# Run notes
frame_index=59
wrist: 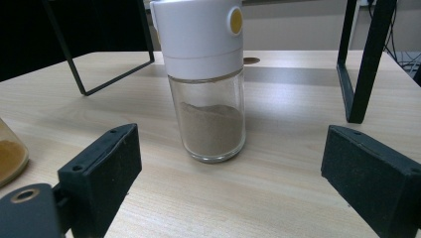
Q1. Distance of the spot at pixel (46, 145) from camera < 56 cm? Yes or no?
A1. yes

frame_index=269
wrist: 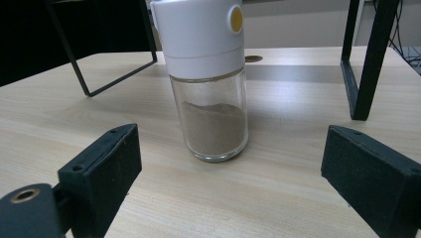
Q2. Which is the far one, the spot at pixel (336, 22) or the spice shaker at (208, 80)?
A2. the spot at pixel (336, 22)

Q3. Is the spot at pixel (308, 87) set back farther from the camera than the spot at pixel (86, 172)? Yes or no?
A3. yes

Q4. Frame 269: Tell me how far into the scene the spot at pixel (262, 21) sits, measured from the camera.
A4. 138.7 cm

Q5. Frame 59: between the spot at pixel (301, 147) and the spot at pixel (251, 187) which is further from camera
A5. the spot at pixel (301, 147)

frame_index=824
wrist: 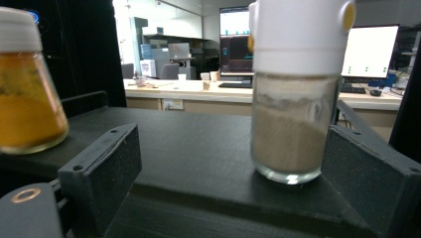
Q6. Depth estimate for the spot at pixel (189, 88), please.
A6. 167.6 cm

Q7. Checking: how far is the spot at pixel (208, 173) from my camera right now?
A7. 18.0 cm

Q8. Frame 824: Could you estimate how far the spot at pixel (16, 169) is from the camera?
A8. 19.7 cm

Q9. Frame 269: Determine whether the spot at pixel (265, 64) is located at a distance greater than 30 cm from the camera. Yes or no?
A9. yes

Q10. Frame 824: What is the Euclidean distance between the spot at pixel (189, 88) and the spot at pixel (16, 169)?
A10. 150.6 cm

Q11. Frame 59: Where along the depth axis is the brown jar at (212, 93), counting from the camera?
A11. 19.4 cm

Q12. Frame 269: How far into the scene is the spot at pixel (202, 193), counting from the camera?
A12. 20.6 cm

